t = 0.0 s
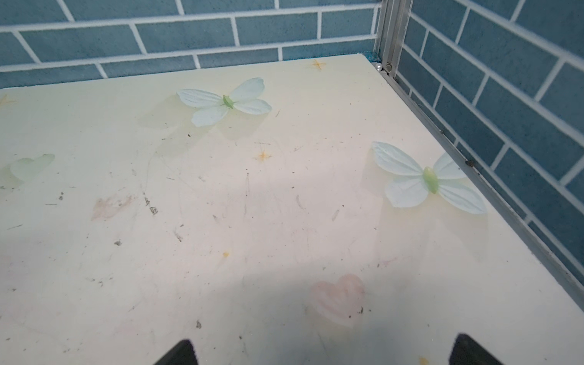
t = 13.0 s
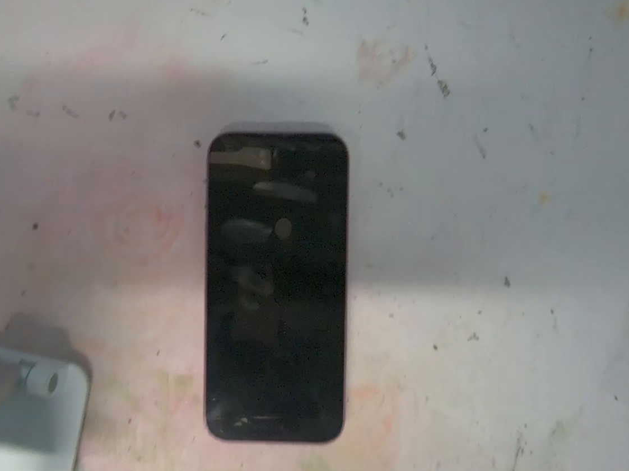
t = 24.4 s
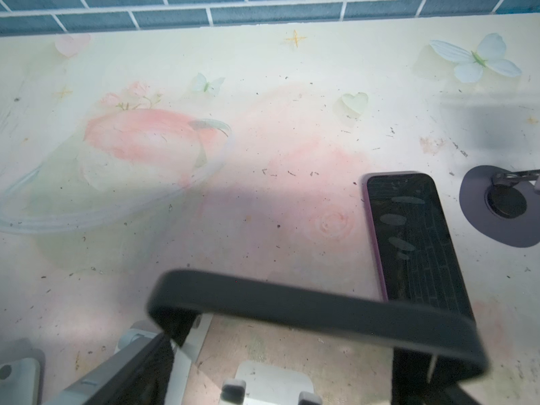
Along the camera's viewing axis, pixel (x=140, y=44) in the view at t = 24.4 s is 35.4 cm out.
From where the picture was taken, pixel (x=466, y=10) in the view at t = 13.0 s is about 23.4 cm away.
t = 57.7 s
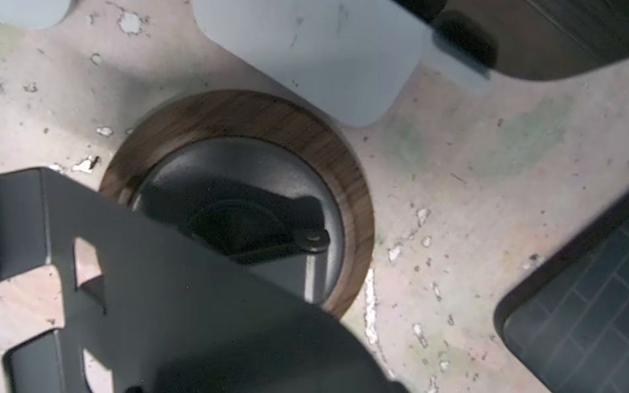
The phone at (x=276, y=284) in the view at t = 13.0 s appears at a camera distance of 18.8 cm.
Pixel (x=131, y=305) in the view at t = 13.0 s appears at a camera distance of 18.2 cm.
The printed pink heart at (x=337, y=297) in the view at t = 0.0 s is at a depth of 16.6 cm.
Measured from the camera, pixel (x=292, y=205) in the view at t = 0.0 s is 22.0 cm away.
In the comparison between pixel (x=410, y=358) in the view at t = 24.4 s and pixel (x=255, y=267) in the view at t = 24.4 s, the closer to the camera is pixel (x=410, y=358) in the view at t = 24.4 s.
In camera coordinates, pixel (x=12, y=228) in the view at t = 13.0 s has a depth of 17.6 cm.
